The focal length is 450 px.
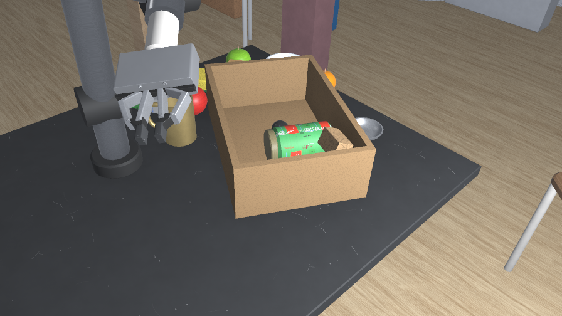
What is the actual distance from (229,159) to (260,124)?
27.8 cm

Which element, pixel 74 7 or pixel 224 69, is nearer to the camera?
pixel 74 7

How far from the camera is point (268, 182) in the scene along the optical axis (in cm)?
80.2

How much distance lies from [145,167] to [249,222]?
0.27 metres

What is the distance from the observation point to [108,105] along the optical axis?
32.30 inches

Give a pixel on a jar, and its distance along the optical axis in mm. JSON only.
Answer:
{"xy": [293, 140], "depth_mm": 911}

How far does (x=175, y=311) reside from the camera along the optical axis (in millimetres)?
686

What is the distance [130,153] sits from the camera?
3.011 feet

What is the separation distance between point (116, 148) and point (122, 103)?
316 millimetres

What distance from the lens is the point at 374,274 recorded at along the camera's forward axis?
1653 mm

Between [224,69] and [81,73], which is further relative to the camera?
[224,69]

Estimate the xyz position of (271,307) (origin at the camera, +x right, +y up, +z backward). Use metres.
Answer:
(-0.014, -0.230, -0.697)

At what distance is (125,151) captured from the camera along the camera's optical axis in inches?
35.77

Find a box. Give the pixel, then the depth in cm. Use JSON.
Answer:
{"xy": [333, 140], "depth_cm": 86.6}

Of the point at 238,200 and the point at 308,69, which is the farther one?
the point at 308,69

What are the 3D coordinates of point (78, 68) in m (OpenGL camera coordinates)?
(-0.342, 0.152, -0.767)

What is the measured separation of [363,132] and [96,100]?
49.0cm

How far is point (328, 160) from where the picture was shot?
805 mm

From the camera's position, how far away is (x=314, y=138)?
3.019ft
